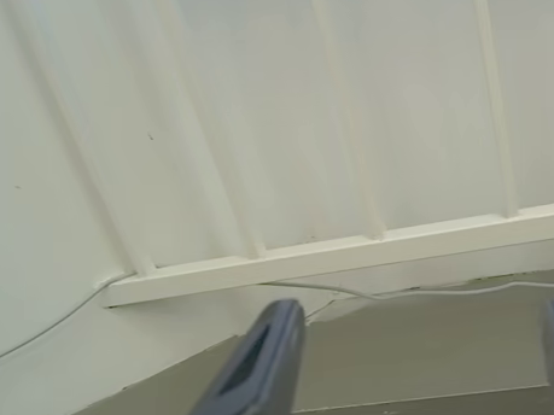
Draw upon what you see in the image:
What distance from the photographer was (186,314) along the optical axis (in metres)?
1.064

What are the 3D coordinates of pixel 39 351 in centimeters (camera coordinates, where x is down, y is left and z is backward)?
(22.5, 35.9, -97.1)

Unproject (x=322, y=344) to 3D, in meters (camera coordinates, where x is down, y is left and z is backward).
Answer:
(0.228, -0.076, -0.963)

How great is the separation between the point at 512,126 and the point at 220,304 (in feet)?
1.964

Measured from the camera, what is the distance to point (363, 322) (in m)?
0.983

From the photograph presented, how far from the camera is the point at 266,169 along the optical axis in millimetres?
1080

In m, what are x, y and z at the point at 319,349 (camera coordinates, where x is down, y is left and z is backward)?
(0.233, -0.069, -0.952)

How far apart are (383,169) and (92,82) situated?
1.545ft

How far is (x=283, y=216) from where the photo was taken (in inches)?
43.40

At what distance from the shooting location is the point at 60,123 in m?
0.943

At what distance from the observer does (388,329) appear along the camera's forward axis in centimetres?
93.1

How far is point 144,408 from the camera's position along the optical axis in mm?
957

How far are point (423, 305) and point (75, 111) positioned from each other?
0.607 m

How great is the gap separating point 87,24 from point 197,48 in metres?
0.163

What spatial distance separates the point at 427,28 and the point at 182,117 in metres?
0.416

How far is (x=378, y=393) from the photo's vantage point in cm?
78.1

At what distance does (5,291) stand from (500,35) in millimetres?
838

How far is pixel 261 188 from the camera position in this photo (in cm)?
108.2
